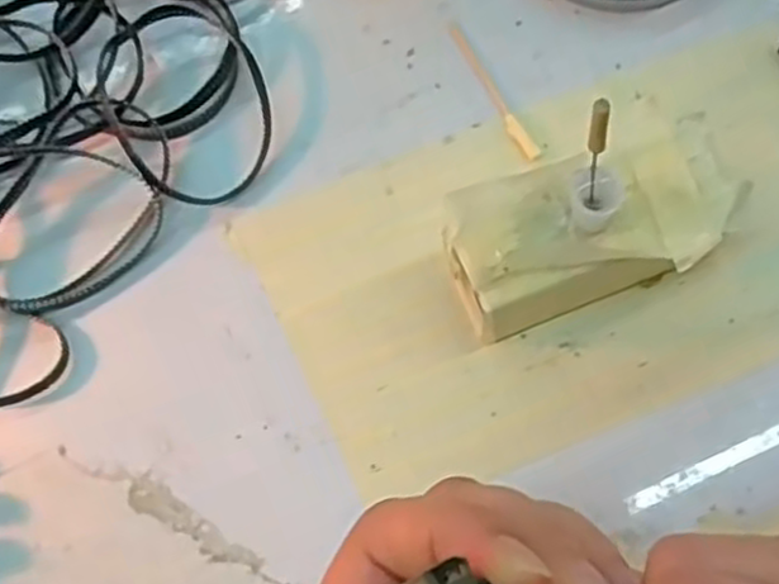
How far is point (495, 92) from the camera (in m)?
0.288
